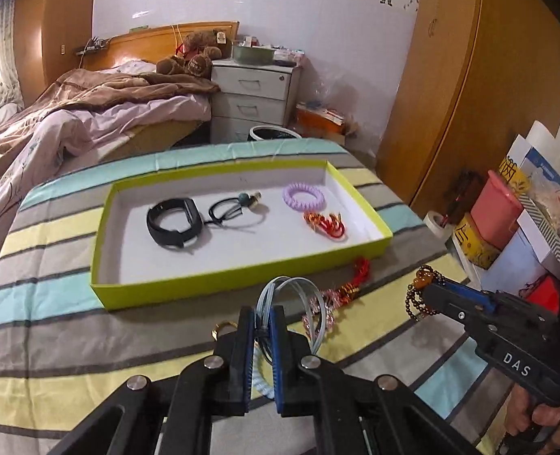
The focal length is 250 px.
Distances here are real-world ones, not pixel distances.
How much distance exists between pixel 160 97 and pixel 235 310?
104.2 centimetres

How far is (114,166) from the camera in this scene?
0.313 m

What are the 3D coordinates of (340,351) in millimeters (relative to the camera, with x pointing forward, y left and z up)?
(176, -49, -97)

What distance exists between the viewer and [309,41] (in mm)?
1229

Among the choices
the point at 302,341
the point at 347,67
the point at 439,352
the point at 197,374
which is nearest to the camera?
the point at 197,374

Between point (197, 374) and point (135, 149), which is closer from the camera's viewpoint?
point (197, 374)

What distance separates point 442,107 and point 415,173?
0.307 meters

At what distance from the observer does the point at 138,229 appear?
23.4 centimetres

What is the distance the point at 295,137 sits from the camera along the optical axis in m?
1.162

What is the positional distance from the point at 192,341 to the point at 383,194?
33.1cm

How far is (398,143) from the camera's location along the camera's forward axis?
1199 millimetres

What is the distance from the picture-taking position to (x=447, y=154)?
752 mm

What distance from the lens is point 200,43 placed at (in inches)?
42.67

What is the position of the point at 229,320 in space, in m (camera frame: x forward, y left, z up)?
(0.182, 0.039, -0.072)

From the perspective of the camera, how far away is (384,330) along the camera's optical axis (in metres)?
0.195

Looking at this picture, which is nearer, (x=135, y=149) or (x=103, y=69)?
(x=135, y=149)

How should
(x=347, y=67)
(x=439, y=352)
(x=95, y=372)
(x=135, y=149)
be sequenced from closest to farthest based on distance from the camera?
(x=95, y=372) → (x=439, y=352) → (x=135, y=149) → (x=347, y=67)

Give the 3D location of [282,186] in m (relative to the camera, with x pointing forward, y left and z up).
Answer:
(0.326, -0.003, 0.053)

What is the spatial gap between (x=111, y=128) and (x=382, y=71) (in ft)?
4.924

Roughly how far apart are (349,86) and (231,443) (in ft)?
5.588

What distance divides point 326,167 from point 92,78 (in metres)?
1.814

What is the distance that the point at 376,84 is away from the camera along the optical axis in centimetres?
132.3

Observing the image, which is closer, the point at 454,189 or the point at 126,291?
the point at 126,291
